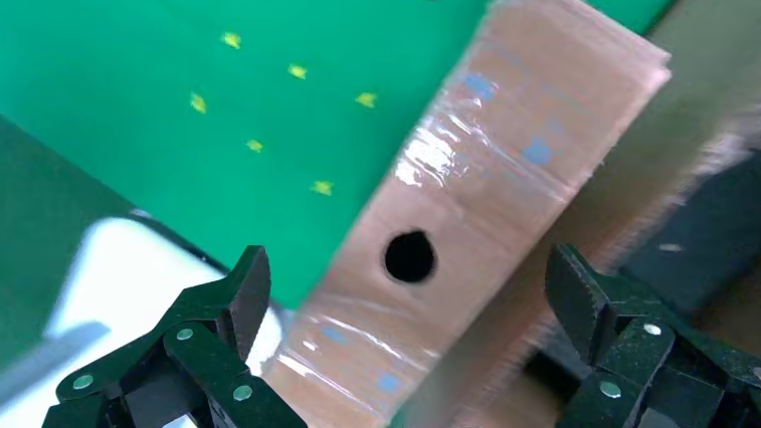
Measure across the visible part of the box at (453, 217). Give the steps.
Physical size: about 5.2 cm
Edges: (391, 168), (516, 267)
Apparent size = sqrt((516 - 391)^2 + (267 - 168)^2) = 159 px
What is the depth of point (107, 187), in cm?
42.4
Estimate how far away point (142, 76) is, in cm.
37.5
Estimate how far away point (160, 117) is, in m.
0.386
